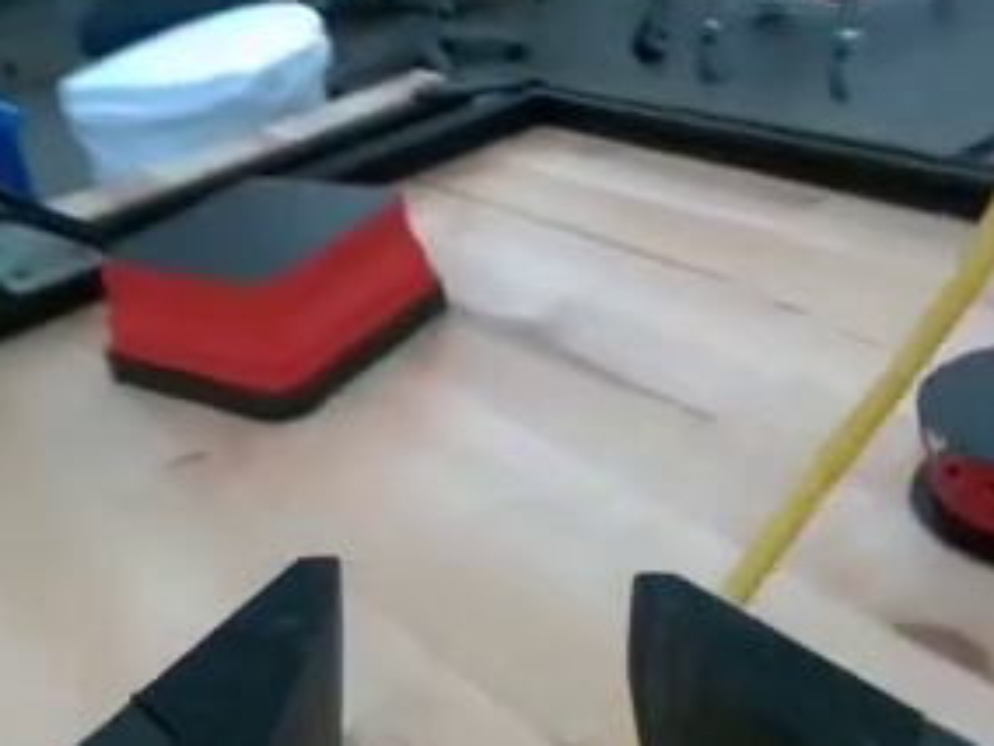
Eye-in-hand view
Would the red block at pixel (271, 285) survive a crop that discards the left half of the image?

No

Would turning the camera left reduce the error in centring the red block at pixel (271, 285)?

Yes

